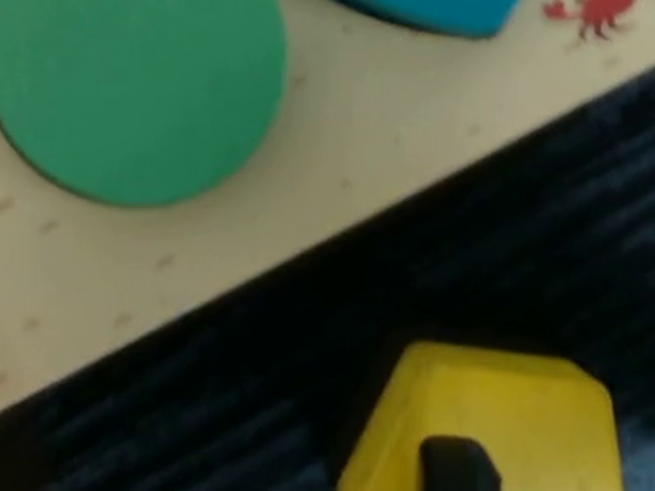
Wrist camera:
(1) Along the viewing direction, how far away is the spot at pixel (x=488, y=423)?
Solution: about 0.123 m
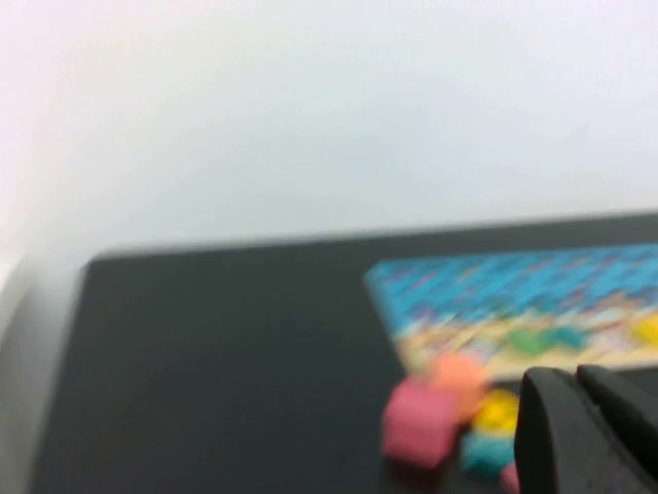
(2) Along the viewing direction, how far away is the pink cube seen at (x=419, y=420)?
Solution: about 0.359 m
